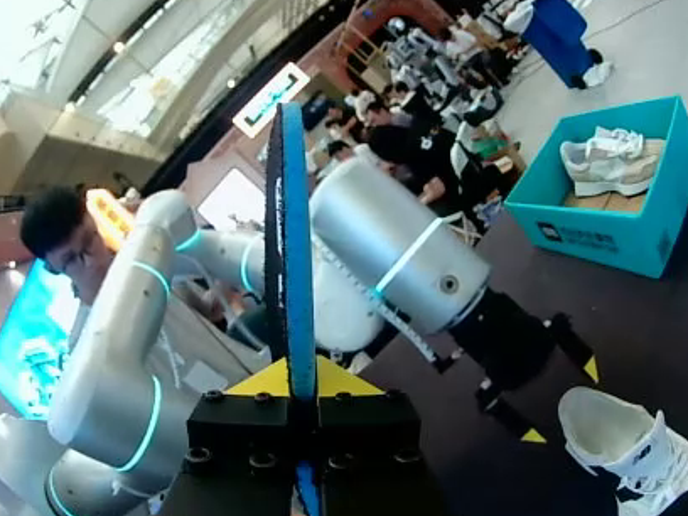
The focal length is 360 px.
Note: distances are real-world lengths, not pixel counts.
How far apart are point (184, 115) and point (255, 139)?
1.590 m

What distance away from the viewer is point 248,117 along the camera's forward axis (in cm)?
676.8

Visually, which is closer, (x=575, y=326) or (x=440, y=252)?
(x=440, y=252)

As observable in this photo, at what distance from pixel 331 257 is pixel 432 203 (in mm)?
1888

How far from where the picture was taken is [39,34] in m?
2.416

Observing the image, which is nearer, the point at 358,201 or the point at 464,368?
the point at 358,201

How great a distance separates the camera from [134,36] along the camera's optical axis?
3.977 metres

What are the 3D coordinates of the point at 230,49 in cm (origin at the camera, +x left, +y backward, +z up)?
(212.4, -573.0, 400.2)

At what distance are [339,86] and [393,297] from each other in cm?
734.6

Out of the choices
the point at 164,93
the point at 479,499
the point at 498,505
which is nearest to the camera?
the point at 498,505

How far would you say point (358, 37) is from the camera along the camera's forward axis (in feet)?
20.805

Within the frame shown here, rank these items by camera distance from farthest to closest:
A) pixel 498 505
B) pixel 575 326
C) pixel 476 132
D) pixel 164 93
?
1. pixel 164 93
2. pixel 476 132
3. pixel 575 326
4. pixel 498 505

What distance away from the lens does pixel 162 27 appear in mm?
4346

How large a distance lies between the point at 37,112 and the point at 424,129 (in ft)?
16.637

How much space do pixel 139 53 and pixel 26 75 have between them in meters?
2.117

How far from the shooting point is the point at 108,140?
5168 millimetres

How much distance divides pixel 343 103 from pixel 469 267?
706.3cm

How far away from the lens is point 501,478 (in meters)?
0.428

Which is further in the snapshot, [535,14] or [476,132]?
[476,132]

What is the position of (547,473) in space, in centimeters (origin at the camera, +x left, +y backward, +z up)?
(-29.4, -37.4, -30.7)

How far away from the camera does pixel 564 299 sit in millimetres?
583

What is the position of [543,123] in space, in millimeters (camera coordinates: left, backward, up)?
(-1818, -2646, 1134)

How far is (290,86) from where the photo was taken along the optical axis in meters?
6.693
